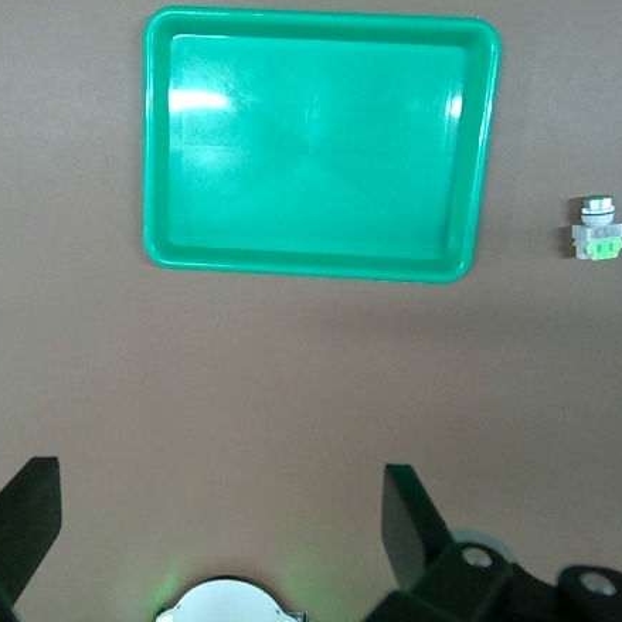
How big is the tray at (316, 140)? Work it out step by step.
Physical span ≈ 33.4 cm
Opposite edges: (145, 137), (485, 151)
Apparent span = √((485 − 145)² + (151 − 137)²) = 340 px
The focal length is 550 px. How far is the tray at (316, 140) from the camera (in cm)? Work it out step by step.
Depth = focal length × physical span ÷ apparent span = 550 × 33.4 ÷ 340 = 54.0 cm
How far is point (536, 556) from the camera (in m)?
0.667
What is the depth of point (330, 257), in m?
0.582
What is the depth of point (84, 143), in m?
0.571
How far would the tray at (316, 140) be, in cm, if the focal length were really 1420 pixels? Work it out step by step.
Depth = focal length × physical span ÷ apparent span = 1420 × 33.4 ÷ 340 = 139.5 cm
